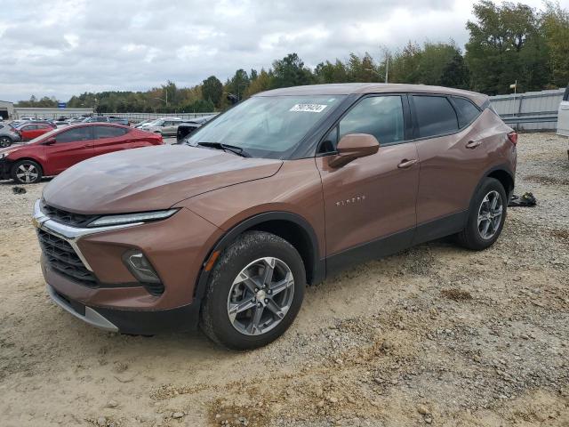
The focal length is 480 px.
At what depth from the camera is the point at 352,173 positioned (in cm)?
362

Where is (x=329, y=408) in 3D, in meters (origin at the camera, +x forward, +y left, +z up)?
(2.69, -0.25, -1.09)

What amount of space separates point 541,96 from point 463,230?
20.5 metres

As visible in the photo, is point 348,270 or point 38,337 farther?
point 348,270

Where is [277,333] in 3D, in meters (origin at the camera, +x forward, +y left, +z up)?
(3.31, 0.05, -0.82)

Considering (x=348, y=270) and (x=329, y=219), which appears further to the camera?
(x=348, y=270)

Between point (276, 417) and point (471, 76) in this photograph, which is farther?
point (471, 76)

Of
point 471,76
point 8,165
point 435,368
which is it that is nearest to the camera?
point 435,368

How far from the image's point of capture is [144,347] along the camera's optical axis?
336 centimetres

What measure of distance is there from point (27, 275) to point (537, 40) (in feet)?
194

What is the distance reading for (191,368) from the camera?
310cm

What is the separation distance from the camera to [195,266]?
9.34 feet

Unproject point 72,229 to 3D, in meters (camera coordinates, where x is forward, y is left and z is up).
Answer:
(2.83, 1.24, -0.09)

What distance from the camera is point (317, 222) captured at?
11.2 feet

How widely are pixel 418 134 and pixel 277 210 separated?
1784mm

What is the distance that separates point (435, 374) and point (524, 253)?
8.69ft

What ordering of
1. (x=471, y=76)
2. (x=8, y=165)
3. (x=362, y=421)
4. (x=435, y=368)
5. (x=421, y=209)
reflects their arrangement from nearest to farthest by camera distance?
1. (x=362, y=421)
2. (x=435, y=368)
3. (x=421, y=209)
4. (x=8, y=165)
5. (x=471, y=76)

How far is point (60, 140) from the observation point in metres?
11.6

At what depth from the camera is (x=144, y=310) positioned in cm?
279

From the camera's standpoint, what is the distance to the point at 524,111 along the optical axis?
23188 mm

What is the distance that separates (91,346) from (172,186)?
1342 millimetres

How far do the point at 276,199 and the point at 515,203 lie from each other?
16.6 ft

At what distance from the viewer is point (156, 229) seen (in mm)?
2752
